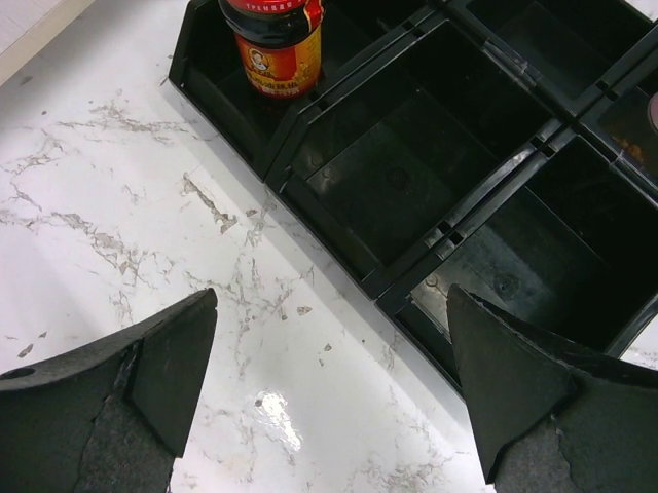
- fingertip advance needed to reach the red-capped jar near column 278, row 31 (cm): 16.8
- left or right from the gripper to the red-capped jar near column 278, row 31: left
